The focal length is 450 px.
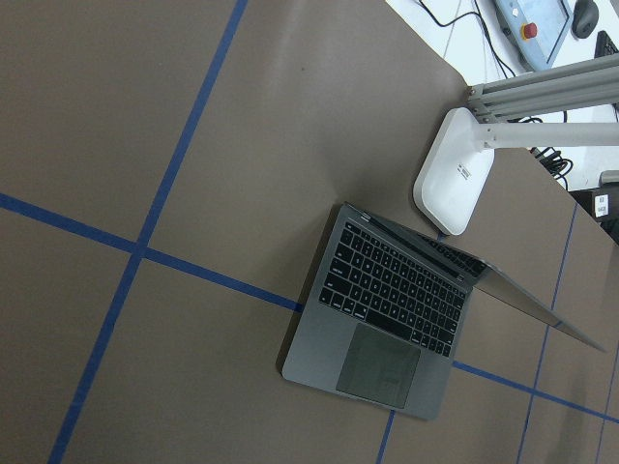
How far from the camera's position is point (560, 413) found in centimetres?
93.8

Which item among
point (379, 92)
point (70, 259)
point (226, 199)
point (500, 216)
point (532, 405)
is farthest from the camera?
point (532, 405)

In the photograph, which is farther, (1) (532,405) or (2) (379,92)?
(1) (532,405)

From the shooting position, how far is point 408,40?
23.49 inches

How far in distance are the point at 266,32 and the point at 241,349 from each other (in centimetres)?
33.1

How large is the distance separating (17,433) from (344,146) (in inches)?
16.58

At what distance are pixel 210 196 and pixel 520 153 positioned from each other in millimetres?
592

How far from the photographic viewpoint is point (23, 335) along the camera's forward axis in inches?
13.71

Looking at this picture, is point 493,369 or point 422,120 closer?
point 422,120

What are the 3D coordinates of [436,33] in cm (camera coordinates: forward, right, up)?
(80.3, 22.8, 35.9)

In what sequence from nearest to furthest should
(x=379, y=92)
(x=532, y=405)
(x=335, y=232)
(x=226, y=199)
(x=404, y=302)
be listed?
(x=226, y=199) < (x=335, y=232) < (x=379, y=92) < (x=404, y=302) < (x=532, y=405)

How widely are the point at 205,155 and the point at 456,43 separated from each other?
620mm

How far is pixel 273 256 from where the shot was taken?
485mm

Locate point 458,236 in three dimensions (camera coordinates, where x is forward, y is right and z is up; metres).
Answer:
(0.690, 0.230, -0.004)

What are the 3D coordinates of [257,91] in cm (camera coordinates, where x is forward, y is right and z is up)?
(46.3, -5.3, 14.7)

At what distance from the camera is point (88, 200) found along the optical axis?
1.219 feet

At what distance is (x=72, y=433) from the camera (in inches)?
14.64

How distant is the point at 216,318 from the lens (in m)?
0.447

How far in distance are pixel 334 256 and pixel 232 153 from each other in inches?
6.70

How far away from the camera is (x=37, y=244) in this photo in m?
0.351

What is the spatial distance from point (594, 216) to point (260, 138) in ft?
3.226

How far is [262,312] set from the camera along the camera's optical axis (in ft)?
1.574
